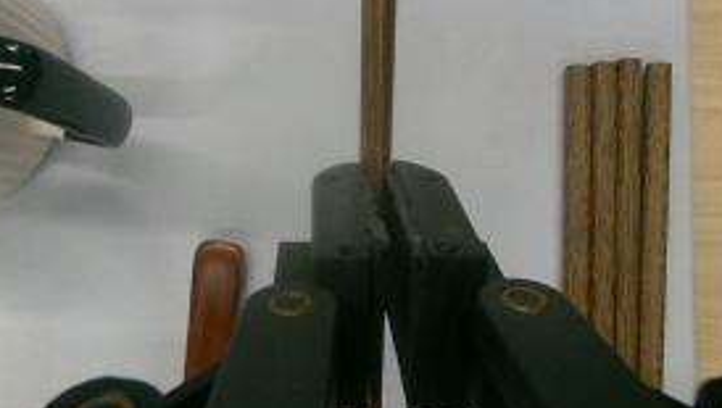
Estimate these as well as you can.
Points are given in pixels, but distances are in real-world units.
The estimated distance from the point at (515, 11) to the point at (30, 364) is 19.3 cm.
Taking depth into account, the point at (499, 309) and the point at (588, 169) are 11.7 cm apart.
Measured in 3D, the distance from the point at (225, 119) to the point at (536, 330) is 13.9 cm.
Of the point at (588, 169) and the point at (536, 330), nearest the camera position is the point at (536, 330).
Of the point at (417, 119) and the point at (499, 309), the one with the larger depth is the point at (417, 119).
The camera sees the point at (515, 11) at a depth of 18.3 cm.
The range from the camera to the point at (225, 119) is 18.4 cm.
